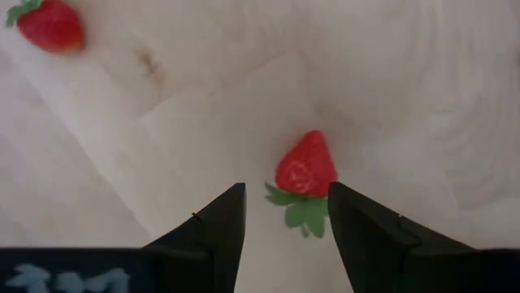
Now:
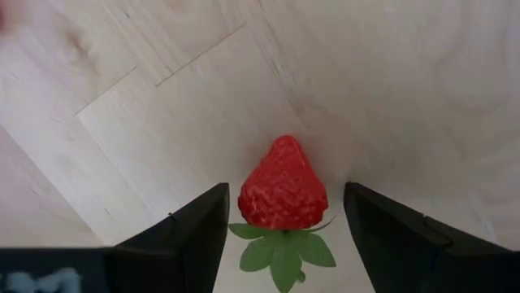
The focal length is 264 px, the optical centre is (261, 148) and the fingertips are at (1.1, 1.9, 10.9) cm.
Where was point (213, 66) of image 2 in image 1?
[258, 80]
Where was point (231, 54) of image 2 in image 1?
[273, 72]
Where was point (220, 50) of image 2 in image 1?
[265, 69]
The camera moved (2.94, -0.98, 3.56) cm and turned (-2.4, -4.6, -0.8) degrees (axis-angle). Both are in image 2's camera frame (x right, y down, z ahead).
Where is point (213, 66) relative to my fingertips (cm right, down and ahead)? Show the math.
Same point in image 1: (258, 80)
Lens distortion: small
Without the rotation = (258, 80) rotated by (2.4, 4.6, 0.8) degrees = (280, 68)
Disparity in x = 280 - 213 = 67 px
Pixels from centre = 280 - 261 = 19 px
Depth = (focal length · move right - pixels from centre · move ahead) / disparity = (264 · 2.94 - 19 · 3.56) / 67 = (776.16 - 67.64) / 67 = 708.52 / 67 = 10.6 cm
Right of the camera = (x - centre x) · depth / focal length = (213 - 261) · 10.6 / 264 = -1.9 cm
Down from the camera = (y - centre y) · depth / focal length = (66 - 148) · 10.6 / 264 = -3.3 cm
Offset = (right, down, depth) - fingertips = (-1.9, -3.3, 10.6) - (1.1, 1.9, 10.9) = (-3.0, -5.2, -0.3) cm
If I closed now, would that point be between the fingertips? no
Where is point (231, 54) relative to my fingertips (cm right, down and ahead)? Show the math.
Same point in image 1: (273, 72)
Lens distortion: small
Without the rotation = (273, 72) rotated by (2.4, 4.6, 0.8) degrees = (296, 60)
Disparity in x = 296 - 231 = 65 px
Pixels from centre = 296 - 261 = 35 px
Depth = (focal length · move right - pixels from centre · move ahead) / disparity = (264 · 2.94 - 35 · 3.56) / 65 = (776.16 - 124.6) / 65 = 651.56 / 65 = 10.0 cm
Right of the camera = (x - centre x) · depth / focal length = (231 - 261) · 10.0 / 264 = -1.1 cm
Down from the camera = (y - centre y) · depth / focal length = (54 - 148) · 10.0 / 264 = -3.6 cm
Offset = (right, down, depth) - fingertips = (-1.1, -3.6, 10.0) - (1.1, 1.9, 10.9) = (-2.2, -5.5, -0.9) cm
If I closed now, would that point be between the fingertips? no
